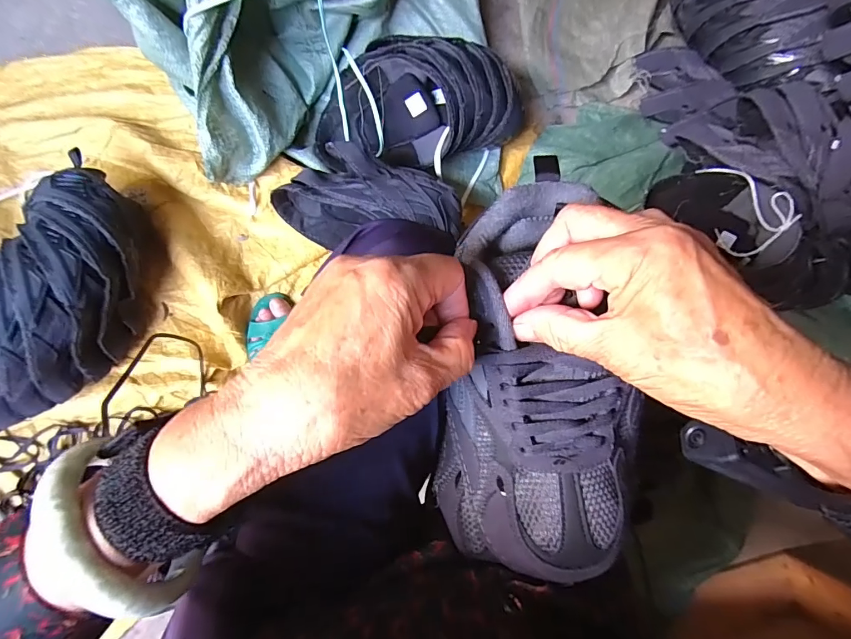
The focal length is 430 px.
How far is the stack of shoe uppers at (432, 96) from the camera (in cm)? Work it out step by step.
Edges: (322, 111), (523, 119)
Physical size ≈ 30.8 cm
Apparent size = √((523 − 322)² + (119 − 111)²) = 201 px
Distance = focal length × physical size / apparent size = 430 × 30.8 / 201 = 65.9 cm
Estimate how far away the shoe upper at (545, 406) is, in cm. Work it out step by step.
Edges: (556, 156), (518, 572)
Physical size ≈ 26.3 cm
Apparent size = √((556 − 518)² + (572 − 156)²) = 418 px
Distance = focal length × physical size / apparent size = 430 × 26.3 / 418 = 27.1 cm
